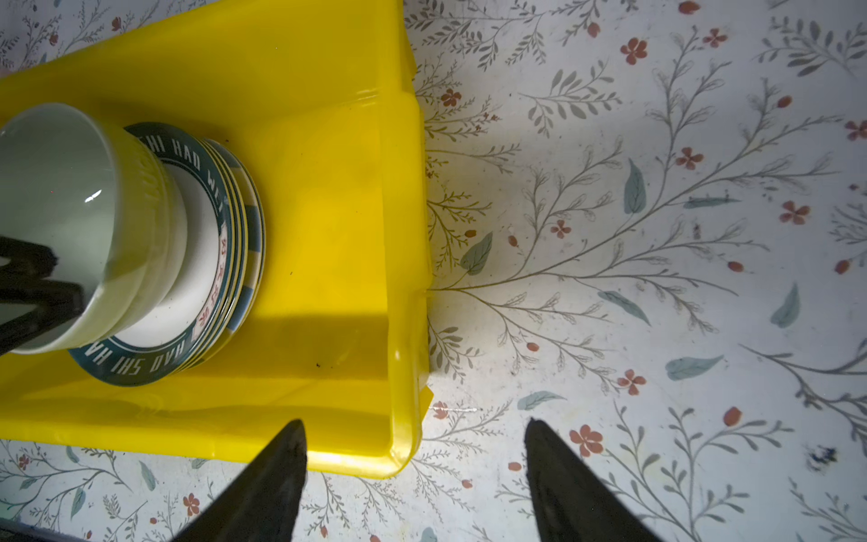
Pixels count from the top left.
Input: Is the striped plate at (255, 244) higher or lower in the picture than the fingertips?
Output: Higher.
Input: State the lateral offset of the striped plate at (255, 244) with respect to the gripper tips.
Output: Left: 12.6 centimeters.
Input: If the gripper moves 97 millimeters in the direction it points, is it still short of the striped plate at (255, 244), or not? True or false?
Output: True.
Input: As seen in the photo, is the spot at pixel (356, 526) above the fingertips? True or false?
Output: False.
